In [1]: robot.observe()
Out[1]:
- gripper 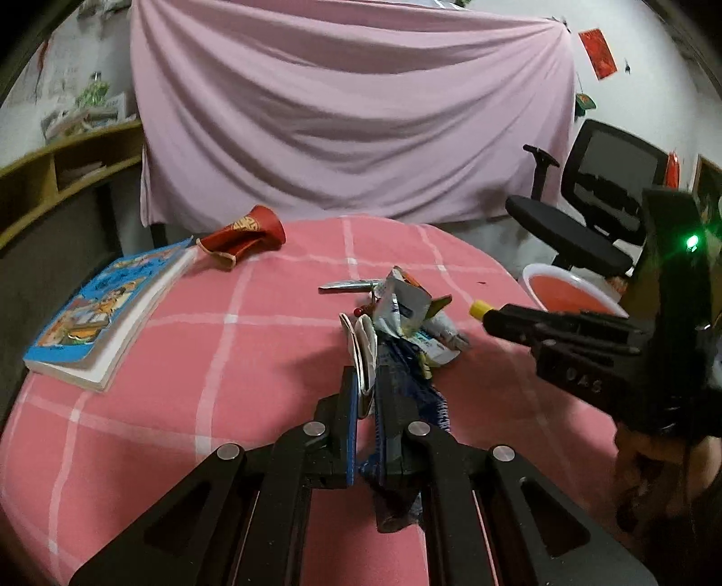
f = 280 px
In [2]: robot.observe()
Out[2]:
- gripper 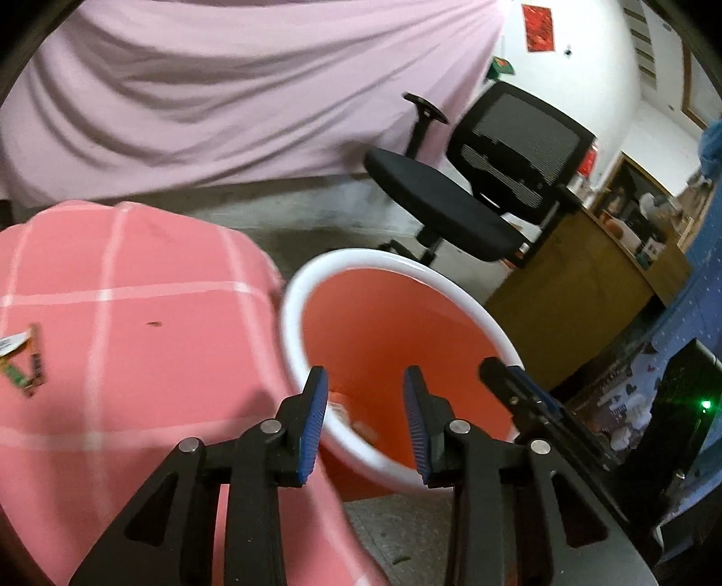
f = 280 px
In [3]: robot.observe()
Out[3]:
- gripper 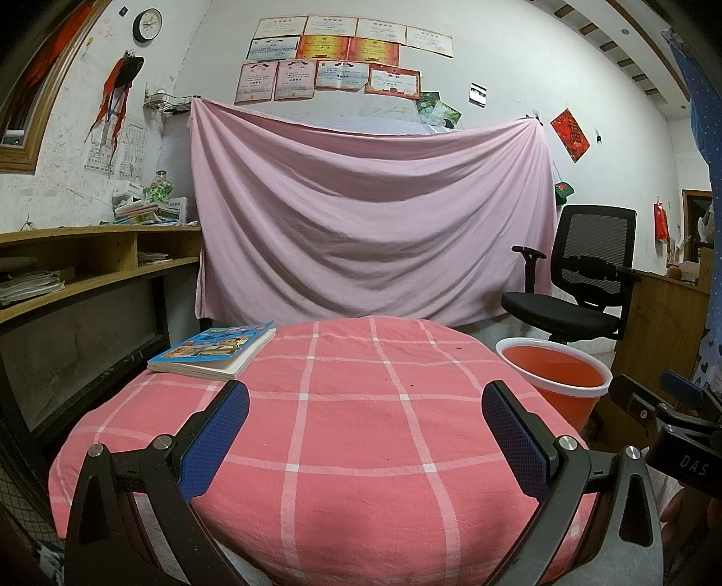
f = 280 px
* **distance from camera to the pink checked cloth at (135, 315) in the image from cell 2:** 0.14 m
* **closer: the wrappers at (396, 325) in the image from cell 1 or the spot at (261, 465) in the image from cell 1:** the spot at (261, 465) in the image from cell 1
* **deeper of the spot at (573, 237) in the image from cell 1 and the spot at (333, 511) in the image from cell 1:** the spot at (573, 237) in the image from cell 1
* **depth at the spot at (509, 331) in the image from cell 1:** 0.16 m
